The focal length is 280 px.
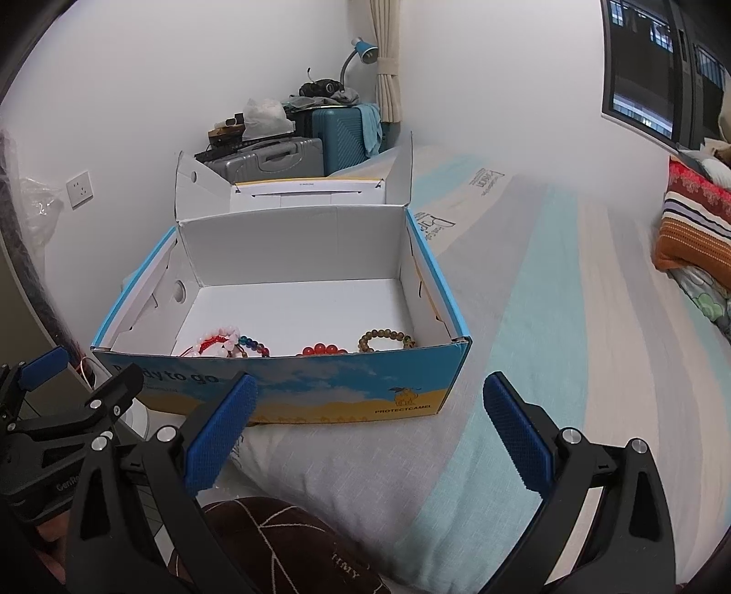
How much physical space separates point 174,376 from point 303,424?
13.2 cm

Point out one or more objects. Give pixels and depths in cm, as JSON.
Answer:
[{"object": "open cardboard box", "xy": [320, 388], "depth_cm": 20.7}]

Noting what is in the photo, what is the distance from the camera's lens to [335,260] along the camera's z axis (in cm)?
40.0

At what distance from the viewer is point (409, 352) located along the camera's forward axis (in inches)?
7.30

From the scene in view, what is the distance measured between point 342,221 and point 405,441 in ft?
0.904

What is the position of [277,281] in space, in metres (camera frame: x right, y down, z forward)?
(-0.147, -0.025, 0.412)

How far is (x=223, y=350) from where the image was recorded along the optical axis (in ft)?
1.018

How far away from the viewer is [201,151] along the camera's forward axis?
2.588 ft

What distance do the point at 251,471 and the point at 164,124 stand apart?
1.033 metres

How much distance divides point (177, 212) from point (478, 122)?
1.244 m

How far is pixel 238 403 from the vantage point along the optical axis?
0.087 metres

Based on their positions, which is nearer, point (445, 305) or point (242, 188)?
point (445, 305)

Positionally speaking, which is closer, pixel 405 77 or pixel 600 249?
pixel 600 249

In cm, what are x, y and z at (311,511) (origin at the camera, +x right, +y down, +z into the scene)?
(-5.8, 20.1, 20.4)

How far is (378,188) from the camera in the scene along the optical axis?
574 millimetres

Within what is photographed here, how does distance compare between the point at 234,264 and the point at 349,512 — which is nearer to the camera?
the point at 349,512

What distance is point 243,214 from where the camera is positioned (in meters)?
0.335

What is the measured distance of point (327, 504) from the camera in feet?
0.654
